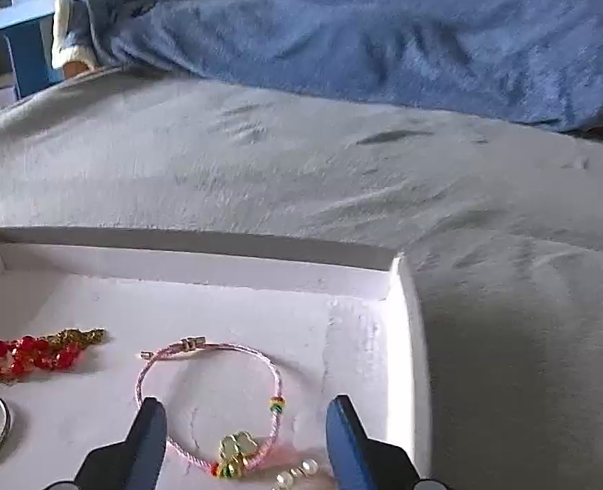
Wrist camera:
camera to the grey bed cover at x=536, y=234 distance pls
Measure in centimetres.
35.5 centimetres.
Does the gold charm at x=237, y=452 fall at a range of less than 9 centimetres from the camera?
Nope
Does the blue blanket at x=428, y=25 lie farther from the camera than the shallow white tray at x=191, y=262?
Yep
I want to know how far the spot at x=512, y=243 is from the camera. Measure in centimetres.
Maybe 33.8 centimetres.
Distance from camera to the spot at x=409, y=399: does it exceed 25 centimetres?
Nope
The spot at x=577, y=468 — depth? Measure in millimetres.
I'd say 161 millimetres.
